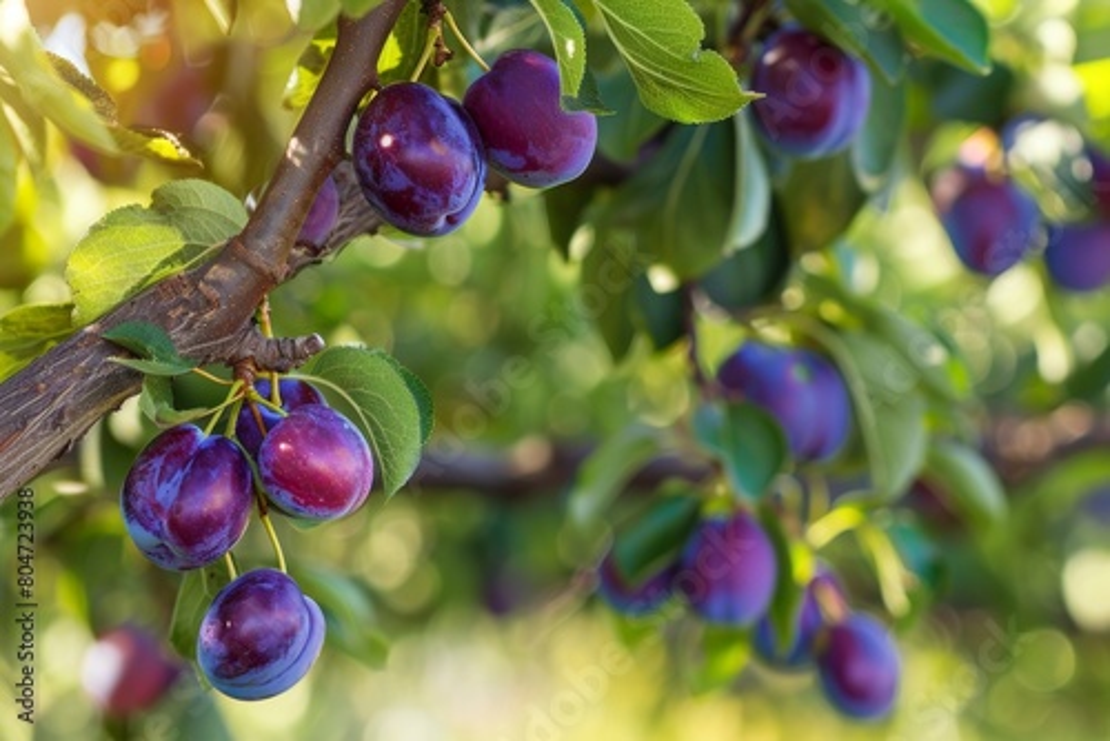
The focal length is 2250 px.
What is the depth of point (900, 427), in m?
1.03
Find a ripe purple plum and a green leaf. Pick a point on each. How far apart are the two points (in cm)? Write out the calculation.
Ripe purple plum: at (418, 158), depth ~ 66.1 cm
Green leaf: at (149, 242), depth ~ 69.4 cm
Offset in the image plane ~ 8.8 cm
Depth offset = 69.4 - 66.1 = 3.3 cm
Distance = sqrt(offset in the image plane**2 + depth offset**2) = sqrt(8.8**2 + 3.3**2) = 9.4 cm
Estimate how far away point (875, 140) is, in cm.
94.5
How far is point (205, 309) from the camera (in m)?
0.67
